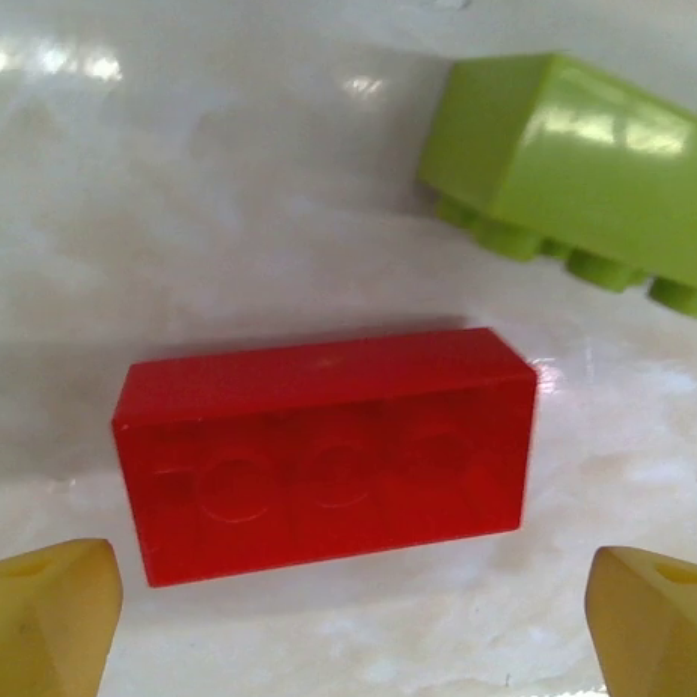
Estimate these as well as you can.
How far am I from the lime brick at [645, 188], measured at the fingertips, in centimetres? 7.0 cm.
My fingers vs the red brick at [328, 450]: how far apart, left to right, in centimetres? 0.4 cm to the left.
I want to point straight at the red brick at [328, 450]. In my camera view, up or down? Up.
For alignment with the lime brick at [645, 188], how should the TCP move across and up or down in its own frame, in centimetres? 3.7 cm to the right and 5.8 cm up.
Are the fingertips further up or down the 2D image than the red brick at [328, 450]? Down.
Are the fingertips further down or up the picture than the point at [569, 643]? Up.
